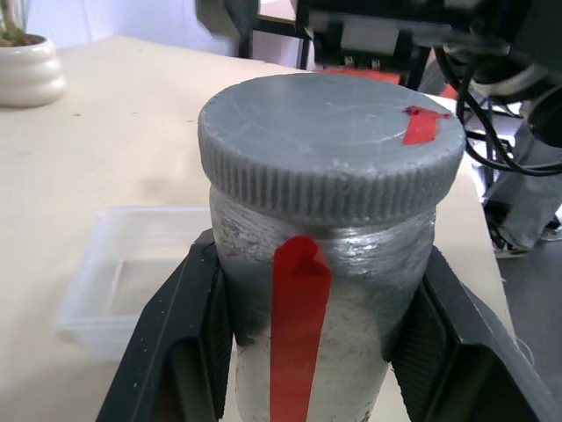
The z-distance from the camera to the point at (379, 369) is 7.9cm.
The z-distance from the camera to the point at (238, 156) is 5.4cm.
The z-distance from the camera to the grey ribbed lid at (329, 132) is 5.9cm.
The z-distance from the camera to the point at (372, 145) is 5.6cm.
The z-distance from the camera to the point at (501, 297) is 28.3cm.
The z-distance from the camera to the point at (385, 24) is 10.6cm.
